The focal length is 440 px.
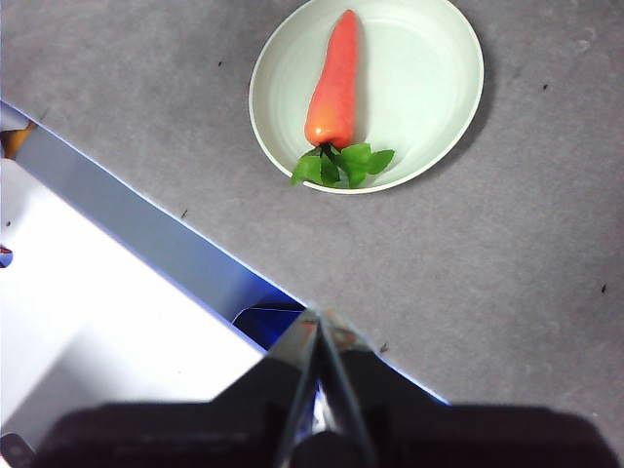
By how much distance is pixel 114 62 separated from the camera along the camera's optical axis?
47.3cm

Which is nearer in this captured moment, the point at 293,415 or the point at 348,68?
the point at 293,415

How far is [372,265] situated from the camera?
1.168 ft

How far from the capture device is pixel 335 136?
1.186 ft

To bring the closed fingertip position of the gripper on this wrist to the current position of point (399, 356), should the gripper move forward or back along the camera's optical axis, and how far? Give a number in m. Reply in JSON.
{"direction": "forward", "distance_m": 0.200}

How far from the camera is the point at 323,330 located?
0.113 m

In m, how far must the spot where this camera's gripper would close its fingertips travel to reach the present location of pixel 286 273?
0.240

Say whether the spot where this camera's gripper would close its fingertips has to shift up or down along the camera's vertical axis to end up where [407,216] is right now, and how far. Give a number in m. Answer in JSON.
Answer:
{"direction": "up", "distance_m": 0.039}

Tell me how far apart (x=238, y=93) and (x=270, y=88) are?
3.7 centimetres

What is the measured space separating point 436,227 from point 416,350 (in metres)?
0.097

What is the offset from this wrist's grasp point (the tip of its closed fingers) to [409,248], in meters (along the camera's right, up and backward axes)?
(0.072, 0.013, -0.219)

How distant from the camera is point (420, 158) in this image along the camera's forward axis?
0.357m

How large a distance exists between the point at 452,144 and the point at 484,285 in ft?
0.359

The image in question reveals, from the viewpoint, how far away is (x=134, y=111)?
1.480 feet

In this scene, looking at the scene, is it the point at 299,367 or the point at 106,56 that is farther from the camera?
the point at 106,56

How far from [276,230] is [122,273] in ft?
0.522

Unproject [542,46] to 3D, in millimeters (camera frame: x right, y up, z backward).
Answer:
(184, 154, -365)

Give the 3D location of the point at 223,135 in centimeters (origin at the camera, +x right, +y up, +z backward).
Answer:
(-9.2, 9.3, -42.0)

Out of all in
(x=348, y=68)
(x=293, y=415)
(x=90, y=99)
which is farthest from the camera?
(x=90, y=99)

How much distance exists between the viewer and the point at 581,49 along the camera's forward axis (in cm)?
35.6

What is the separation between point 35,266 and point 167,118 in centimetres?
19.9

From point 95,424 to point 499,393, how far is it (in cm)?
31.4

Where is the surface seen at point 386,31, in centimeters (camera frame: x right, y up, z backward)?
(6.1, 18.4, -40.3)

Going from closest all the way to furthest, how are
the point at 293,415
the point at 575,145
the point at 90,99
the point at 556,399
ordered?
the point at 293,415, the point at 556,399, the point at 575,145, the point at 90,99

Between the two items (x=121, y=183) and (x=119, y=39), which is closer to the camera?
(x=121, y=183)

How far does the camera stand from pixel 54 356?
0.396 m

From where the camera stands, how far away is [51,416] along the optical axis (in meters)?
0.385
